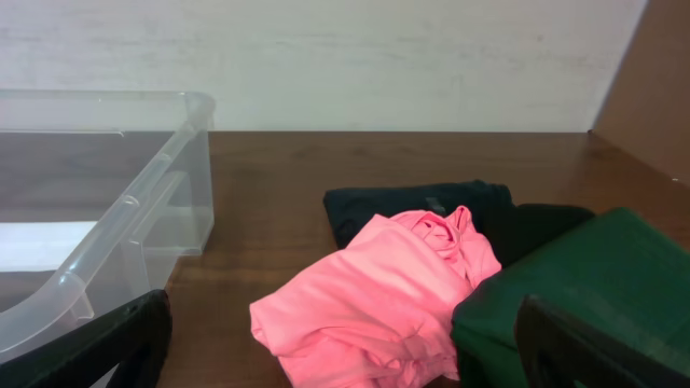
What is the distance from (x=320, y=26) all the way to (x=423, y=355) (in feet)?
1.565

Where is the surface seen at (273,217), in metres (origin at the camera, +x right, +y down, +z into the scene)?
(-0.078, 0.028, 0.398)

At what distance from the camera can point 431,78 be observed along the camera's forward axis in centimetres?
58.5

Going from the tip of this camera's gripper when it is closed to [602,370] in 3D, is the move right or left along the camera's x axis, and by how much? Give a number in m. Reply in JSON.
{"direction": "right", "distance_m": 0.049}

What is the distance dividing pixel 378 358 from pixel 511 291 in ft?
0.305

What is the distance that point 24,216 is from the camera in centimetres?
37.7

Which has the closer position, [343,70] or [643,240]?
[643,240]

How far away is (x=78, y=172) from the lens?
0.365 metres

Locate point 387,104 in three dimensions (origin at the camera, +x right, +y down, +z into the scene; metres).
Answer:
(0.079, -0.152, 0.600)

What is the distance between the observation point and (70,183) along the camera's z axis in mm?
371

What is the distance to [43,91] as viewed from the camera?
0.324 m

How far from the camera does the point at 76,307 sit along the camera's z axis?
0.138 meters

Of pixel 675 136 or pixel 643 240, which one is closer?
pixel 643 240

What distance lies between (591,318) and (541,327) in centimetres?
15.9

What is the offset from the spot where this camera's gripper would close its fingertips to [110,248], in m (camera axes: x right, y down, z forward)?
(-0.106, -0.009, 0.064)

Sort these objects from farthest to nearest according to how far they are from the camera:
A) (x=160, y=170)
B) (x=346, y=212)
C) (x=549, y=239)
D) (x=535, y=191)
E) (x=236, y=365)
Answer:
1. (x=535, y=191)
2. (x=346, y=212)
3. (x=549, y=239)
4. (x=236, y=365)
5. (x=160, y=170)

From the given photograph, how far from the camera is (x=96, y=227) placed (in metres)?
0.167

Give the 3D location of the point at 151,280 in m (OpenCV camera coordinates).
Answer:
(-0.135, 0.063, 0.246)

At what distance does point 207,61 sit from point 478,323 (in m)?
0.525

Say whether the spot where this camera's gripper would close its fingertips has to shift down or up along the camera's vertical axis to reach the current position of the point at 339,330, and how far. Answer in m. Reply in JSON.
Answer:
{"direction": "down", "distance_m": 0.054}

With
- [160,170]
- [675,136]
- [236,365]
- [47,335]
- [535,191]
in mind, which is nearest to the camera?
[47,335]

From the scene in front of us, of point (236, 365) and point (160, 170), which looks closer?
point (160, 170)

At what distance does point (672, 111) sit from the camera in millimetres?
518

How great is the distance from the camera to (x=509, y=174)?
0.502 metres

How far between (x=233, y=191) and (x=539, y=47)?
539 mm

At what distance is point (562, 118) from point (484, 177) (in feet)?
0.915

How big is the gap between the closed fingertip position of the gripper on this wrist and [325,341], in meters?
0.144
